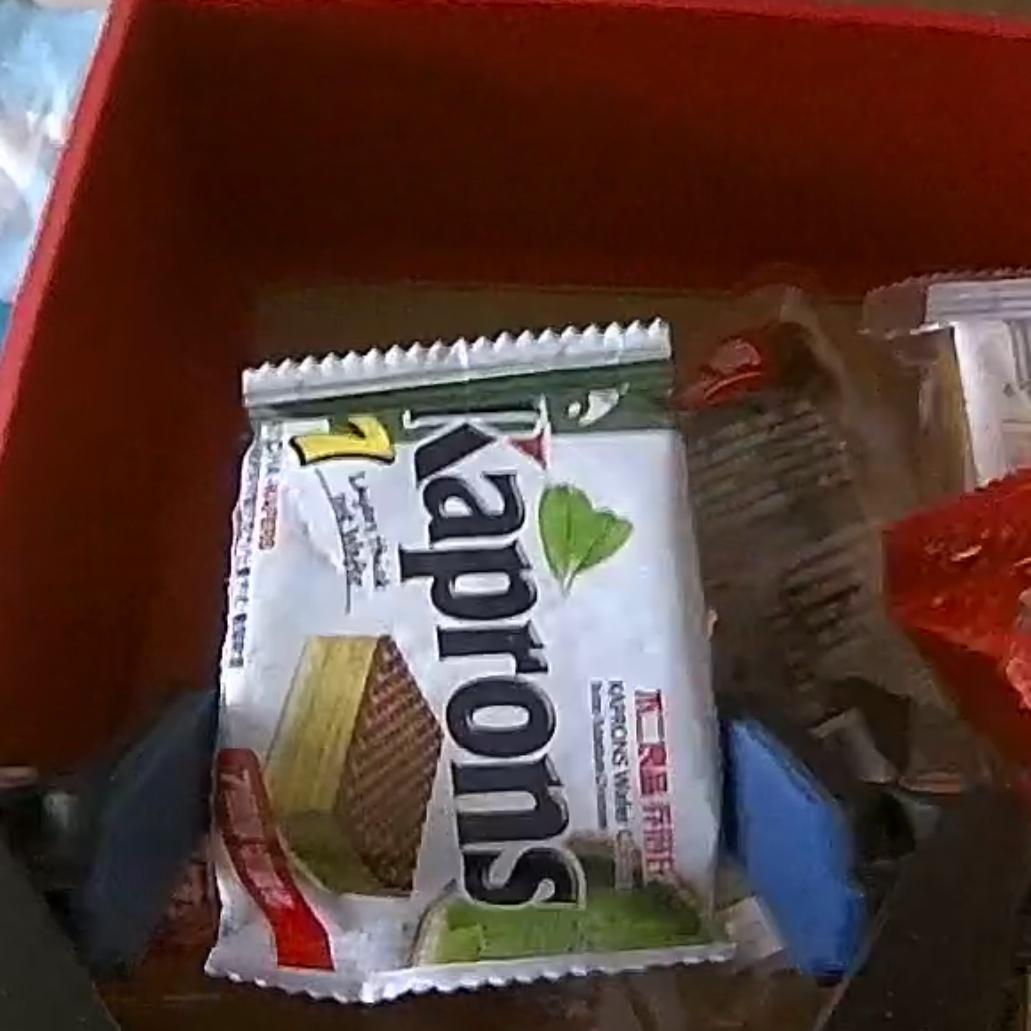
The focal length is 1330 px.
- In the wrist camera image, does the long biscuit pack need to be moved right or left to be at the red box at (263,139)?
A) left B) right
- A)
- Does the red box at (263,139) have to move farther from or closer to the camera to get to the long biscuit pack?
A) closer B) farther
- A)
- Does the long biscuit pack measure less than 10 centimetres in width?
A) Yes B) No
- A)
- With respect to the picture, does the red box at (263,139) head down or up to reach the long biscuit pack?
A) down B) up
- A)
